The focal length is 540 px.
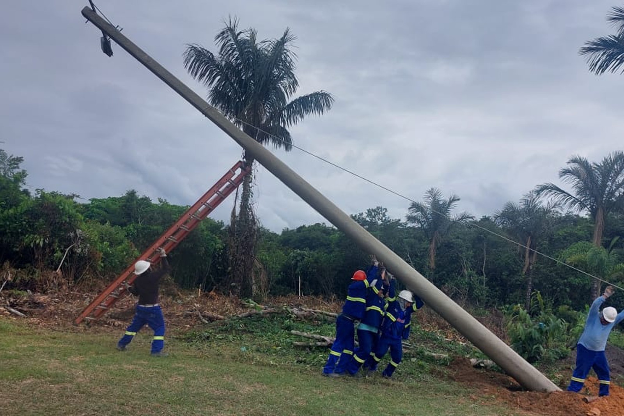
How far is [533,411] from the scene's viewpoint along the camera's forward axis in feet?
26.7

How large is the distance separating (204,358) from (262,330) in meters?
3.50

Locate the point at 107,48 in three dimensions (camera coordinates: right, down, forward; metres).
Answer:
(-4.76, -3.70, 12.44)

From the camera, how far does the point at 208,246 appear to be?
2203cm

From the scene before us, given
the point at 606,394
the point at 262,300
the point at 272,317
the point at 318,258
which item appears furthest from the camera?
the point at 318,258

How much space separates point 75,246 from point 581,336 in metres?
14.6

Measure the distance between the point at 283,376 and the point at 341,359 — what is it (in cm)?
125

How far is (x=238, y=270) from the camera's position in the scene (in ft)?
62.7

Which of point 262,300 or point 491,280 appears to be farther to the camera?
point 491,280

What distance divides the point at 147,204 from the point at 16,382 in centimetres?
2211

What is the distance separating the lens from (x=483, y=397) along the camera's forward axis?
885cm

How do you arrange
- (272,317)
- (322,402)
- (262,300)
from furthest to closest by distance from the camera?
1. (262,300)
2. (272,317)
3. (322,402)

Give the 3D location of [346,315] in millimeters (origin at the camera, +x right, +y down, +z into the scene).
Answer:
(616, 1934, 9664)

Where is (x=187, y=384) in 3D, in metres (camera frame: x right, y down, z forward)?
(-1.78, 2.53, 7.64)

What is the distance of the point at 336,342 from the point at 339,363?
37 centimetres

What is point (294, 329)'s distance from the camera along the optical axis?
44.2 feet

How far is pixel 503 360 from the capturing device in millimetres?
9680

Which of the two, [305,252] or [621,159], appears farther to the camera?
[305,252]

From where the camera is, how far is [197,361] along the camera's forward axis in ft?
31.2

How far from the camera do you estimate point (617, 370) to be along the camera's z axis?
12.5 metres

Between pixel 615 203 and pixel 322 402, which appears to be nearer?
pixel 322 402

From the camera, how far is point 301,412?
6.79 metres

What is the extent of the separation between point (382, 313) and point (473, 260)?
19758mm
